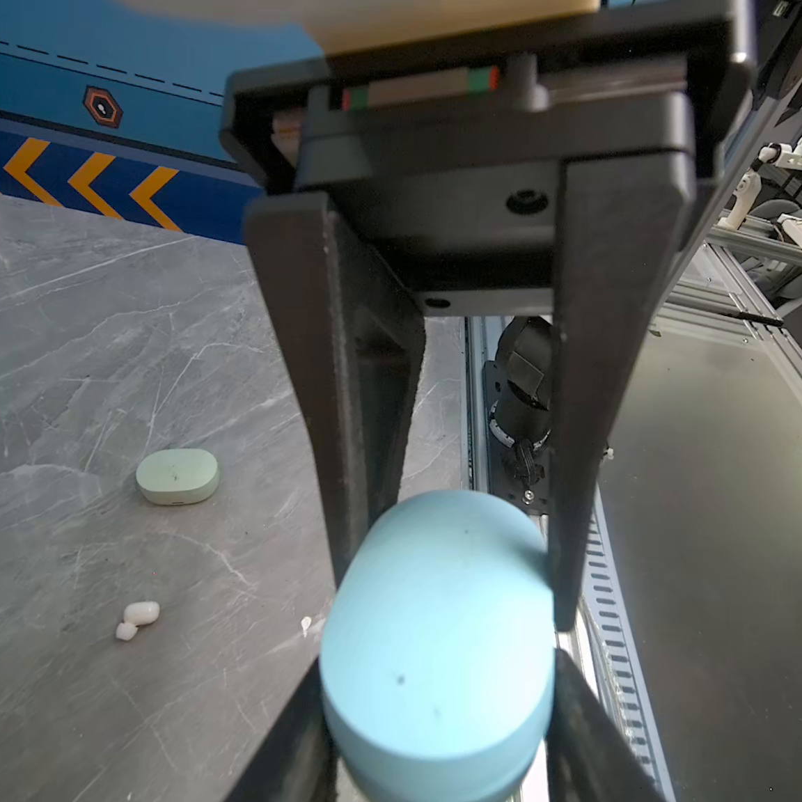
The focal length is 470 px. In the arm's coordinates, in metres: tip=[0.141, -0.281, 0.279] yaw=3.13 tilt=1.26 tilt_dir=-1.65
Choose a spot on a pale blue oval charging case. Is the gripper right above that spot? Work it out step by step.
Pale blue oval charging case: pixel (437, 654)
Spot straight below the gripper: (444, 674)
Offset right in the image ≈ -0.005 m
Offset up in the image ≈ -0.003 m
Image right, in the arm's axes = (cos(yaw), sin(yaw)) = (cos(3.13), sin(3.13)) = (-1.000, 0.012)
Image up, in the arm's axes = (-sin(yaw), cos(yaw)) = (-0.012, -1.000)
Move = offset right × image right + offset up × image up = -0.005 × (-1.000, 0.012) + (-0.003) × (-0.012, -1.000) = (0.005, 0.003) m
Goal = tip + move = (0.141, -0.281) + (0.005, 0.003) = (0.146, -0.278) m
Distance to move = √(0.005² + 0.003²) = 0.006 m
Lined up (within 0.02 m)? 0.006 < 0.02, so yes
